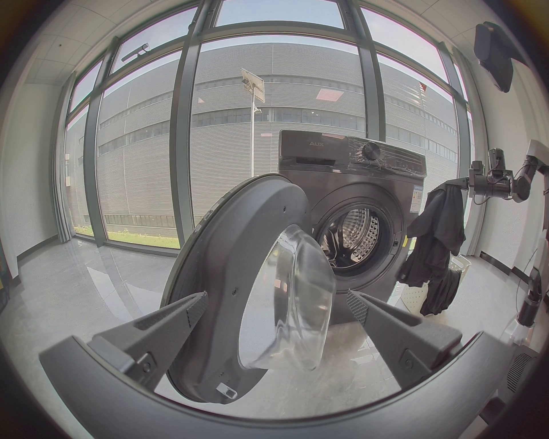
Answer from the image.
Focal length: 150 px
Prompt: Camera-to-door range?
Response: 138 millimetres.

